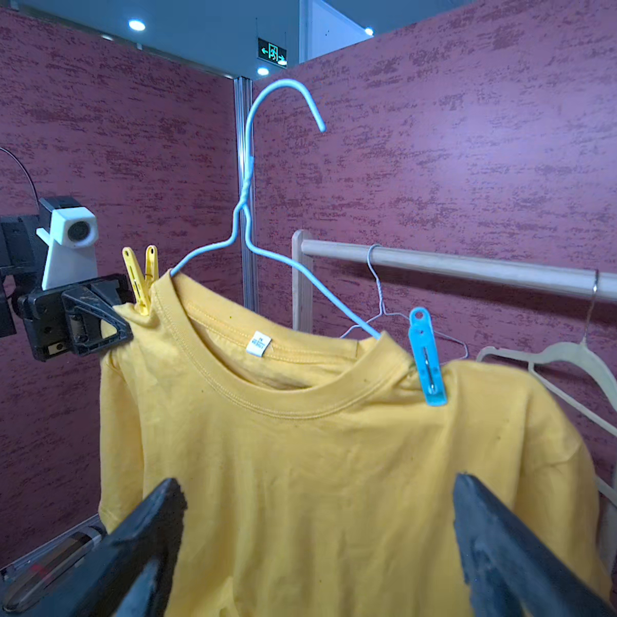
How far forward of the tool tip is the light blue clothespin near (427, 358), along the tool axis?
11.1 centimetres
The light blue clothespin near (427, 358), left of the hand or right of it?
right
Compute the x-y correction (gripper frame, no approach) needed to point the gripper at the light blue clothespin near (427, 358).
right: 6.7 centimetres; down: 3.4 centimetres
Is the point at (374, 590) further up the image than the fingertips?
no
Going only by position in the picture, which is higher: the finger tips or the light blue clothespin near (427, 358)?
the light blue clothespin near (427, 358)
